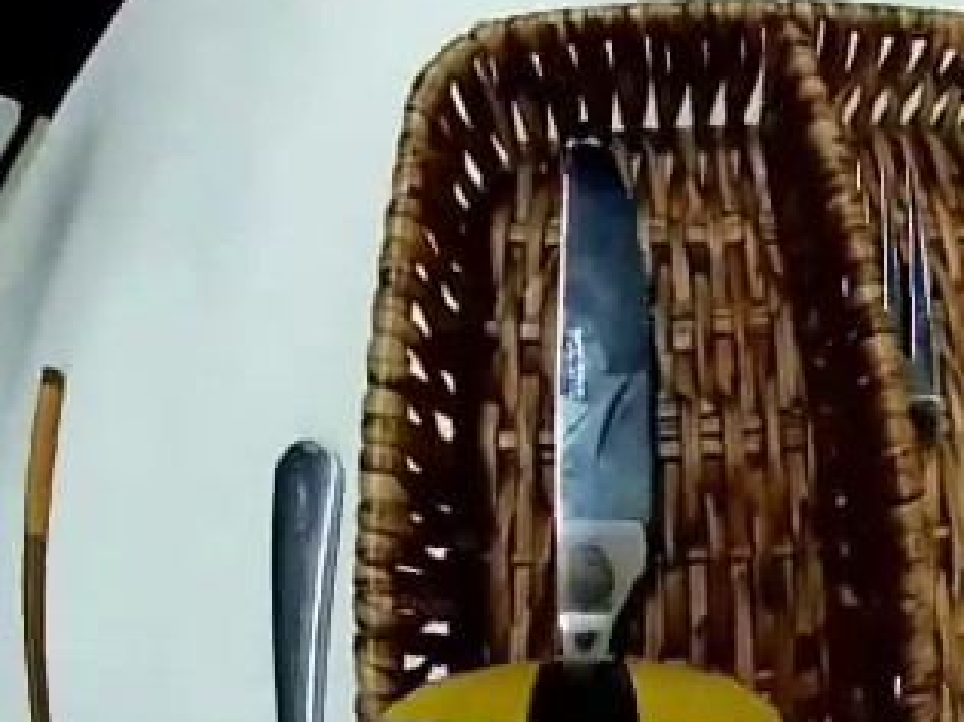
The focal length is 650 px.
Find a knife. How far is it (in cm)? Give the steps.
Position in the image: (604, 371)
Endpoints: (555, 396), (650, 396)
Size in the image = 650 - 555 = 95 px
Real size ≈ 1.9 cm
Depth = focal length × real size / size in the image = 650 × 1.9 / 95 = 13.0 cm
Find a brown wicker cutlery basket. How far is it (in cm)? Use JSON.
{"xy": [876, 576], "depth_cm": 10.1}
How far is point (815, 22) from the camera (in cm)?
12.8
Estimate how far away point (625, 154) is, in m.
0.171
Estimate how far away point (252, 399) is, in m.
0.169
